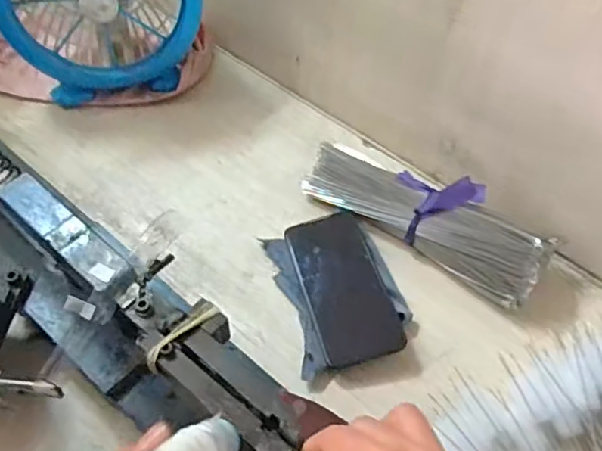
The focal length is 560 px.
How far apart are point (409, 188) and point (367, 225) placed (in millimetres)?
59

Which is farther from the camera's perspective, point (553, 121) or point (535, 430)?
point (553, 121)

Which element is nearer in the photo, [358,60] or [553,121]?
[553,121]

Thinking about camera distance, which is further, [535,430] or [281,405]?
[535,430]

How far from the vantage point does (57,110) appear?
713mm

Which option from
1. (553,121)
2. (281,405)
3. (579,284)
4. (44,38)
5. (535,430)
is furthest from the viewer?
(44,38)

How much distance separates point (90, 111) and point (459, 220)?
18.29 inches

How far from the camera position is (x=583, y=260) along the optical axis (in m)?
0.574

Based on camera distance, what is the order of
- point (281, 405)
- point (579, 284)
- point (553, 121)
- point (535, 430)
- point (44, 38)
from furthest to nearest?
point (44, 38), point (579, 284), point (553, 121), point (535, 430), point (281, 405)

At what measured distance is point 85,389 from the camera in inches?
19.94

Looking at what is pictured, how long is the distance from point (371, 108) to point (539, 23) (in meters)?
0.222

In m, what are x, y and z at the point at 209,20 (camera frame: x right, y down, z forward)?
(-0.122, -0.272, 0.750)

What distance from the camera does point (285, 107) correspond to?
728mm

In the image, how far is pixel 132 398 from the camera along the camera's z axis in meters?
0.465

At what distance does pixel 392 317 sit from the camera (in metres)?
0.529

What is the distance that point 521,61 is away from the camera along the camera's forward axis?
1.684 feet

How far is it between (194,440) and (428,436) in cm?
12.6

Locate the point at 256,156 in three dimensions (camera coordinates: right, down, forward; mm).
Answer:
(-53, -83, 681)

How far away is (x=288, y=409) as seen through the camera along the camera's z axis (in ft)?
1.108

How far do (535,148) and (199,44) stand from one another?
0.445 m

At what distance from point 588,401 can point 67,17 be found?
2.379ft

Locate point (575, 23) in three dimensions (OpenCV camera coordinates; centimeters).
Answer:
(22.6, -16.6, 46.3)

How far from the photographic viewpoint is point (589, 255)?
568 millimetres
